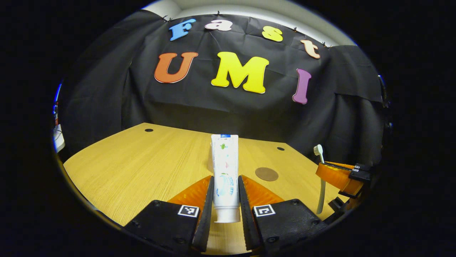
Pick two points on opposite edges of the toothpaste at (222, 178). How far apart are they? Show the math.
True size ≈ 2.6 cm
Edges: (214, 178), (237, 178)
Apparent size = 237 - 214 = 23 px
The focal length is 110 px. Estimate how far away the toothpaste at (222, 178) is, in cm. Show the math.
Depth = focal length · true size / apparent size = 110 · 2.6 / 23 = 12.4 cm
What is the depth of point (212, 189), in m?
0.113
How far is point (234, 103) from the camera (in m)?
0.651
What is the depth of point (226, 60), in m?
0.583
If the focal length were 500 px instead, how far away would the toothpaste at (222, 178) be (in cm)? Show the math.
Depth = focal length · true size / apparent size = 500 · 2.6 / 23 = 56.5 cm
